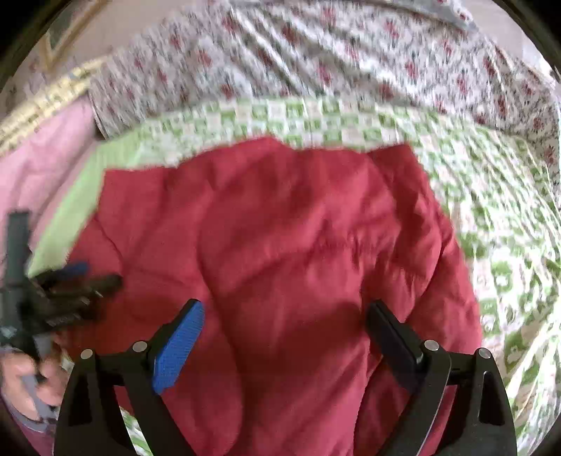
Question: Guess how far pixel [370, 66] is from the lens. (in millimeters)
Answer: 323 millimetres

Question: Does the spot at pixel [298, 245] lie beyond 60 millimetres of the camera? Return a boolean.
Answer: True

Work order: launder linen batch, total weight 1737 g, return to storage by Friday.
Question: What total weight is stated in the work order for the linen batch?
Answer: 1737 g

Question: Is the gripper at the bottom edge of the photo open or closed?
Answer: The gripper is open.

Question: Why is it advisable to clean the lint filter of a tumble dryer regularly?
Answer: Cleaning the filter maintains airflow and reduces the risk of fire.

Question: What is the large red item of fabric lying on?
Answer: Green-and-white patterned bedding

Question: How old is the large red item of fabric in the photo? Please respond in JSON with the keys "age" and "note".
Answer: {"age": null, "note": "The age cannot be determined from the photo."}

